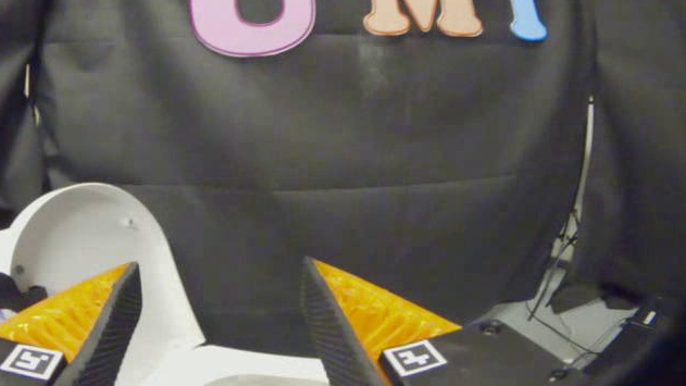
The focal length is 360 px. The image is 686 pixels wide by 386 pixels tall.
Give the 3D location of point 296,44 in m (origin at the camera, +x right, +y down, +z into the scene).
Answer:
(-0.083, -0.348, 0.670)

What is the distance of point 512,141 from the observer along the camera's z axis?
2.847 feet

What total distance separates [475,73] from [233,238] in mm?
719

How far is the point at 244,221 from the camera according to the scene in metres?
0.751

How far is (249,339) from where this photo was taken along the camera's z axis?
2.799 ft

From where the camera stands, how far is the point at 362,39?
0.696 meters

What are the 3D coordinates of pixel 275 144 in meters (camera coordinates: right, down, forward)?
(-0.138, -0.115, 0.718)

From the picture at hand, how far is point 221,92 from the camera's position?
26.34 inches

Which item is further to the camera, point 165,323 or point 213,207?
point 213,207

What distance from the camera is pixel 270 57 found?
66.8cm

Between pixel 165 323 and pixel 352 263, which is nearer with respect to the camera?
pixel 165 323

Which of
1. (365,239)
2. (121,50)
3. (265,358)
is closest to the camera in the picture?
(265,358)

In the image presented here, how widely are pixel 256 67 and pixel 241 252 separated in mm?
464

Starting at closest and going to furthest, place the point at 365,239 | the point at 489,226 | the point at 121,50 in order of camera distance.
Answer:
the point at 121,50 → the point at 365,239 → the point at 489,226

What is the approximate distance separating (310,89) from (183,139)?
0.295 meters

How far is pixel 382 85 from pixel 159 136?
0.497 metres

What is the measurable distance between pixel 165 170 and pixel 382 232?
0.510 meters

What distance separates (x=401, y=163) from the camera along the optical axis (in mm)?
793

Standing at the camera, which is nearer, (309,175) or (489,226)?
(309,175)

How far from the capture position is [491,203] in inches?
35.25

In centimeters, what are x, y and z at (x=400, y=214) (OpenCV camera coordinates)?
(13.6, 6.0, 82.5)

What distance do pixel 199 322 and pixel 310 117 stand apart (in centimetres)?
63.5

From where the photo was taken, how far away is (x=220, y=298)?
0.796 metres
